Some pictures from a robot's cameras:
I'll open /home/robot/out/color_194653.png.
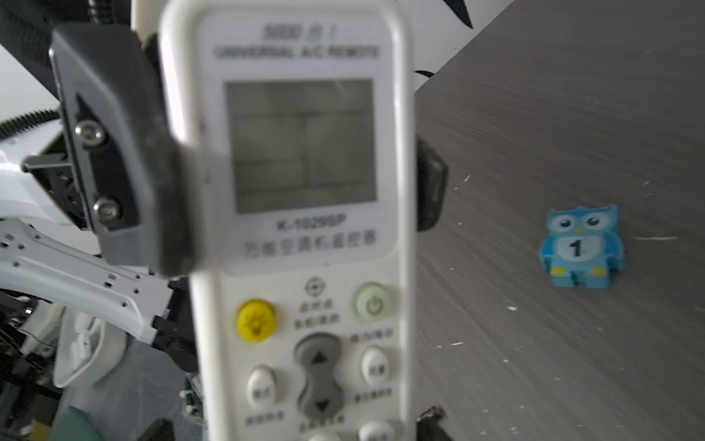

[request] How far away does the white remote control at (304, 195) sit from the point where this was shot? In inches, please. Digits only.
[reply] 3
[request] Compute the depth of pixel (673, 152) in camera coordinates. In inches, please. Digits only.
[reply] 14
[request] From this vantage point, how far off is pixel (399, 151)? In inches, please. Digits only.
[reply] 3
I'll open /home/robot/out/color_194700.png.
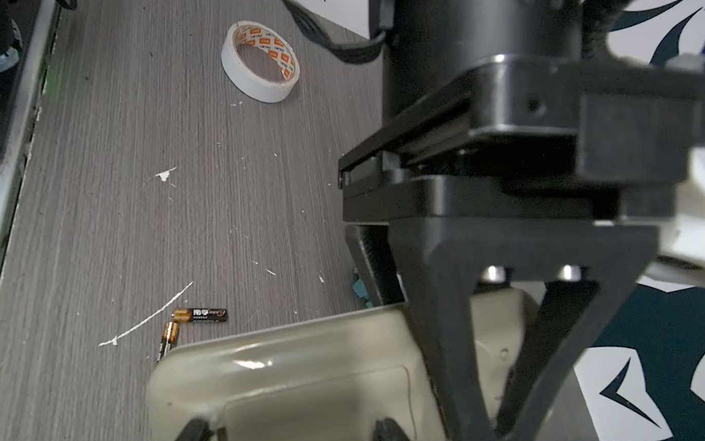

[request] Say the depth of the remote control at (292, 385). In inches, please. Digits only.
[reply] 4
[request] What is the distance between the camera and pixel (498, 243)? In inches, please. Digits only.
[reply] 4
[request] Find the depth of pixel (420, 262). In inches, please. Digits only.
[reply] 3
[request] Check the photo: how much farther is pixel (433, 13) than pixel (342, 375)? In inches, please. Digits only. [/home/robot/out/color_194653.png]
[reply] 24
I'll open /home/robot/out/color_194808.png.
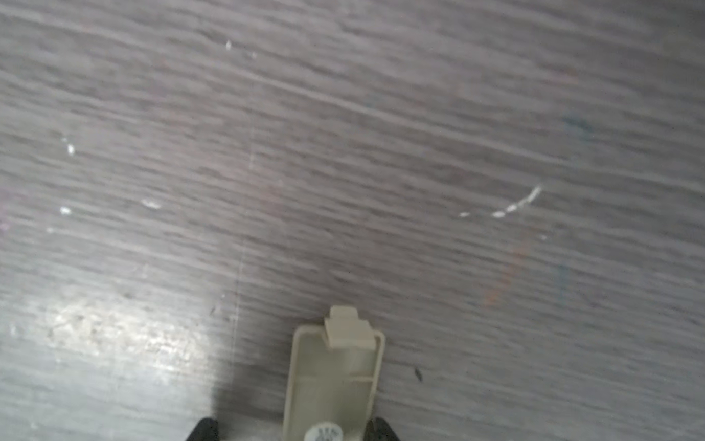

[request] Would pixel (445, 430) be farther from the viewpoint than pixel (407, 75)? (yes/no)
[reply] yes
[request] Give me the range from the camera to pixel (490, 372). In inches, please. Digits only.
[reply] 4
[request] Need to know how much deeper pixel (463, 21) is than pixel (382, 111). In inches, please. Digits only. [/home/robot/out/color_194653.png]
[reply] 25
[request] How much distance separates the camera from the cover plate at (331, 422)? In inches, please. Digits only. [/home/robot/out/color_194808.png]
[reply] 4
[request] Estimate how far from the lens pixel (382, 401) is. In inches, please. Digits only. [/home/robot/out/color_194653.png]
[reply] 3
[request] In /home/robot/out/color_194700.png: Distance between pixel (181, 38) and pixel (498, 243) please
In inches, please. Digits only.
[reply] 16
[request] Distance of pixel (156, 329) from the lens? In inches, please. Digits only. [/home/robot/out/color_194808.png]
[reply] 3
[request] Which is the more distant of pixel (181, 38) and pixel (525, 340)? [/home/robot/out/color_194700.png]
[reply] pixel (181, 38)
